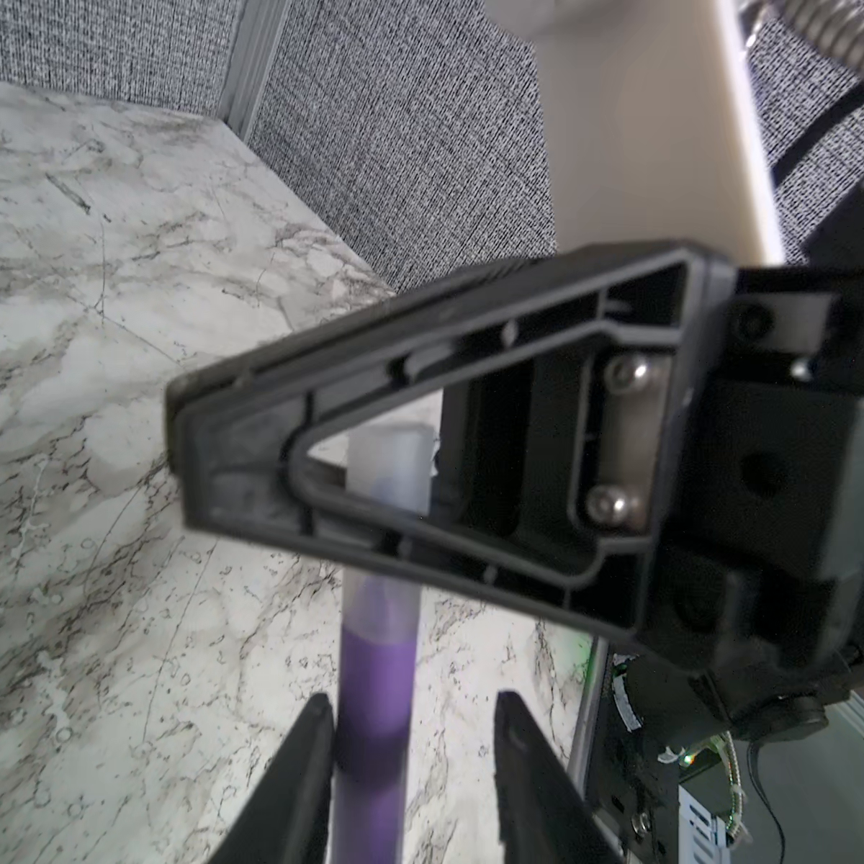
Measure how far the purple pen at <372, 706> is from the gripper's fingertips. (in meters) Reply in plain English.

Distance from the fingertips to the purple pen at <372, 706>: 0.015 m.

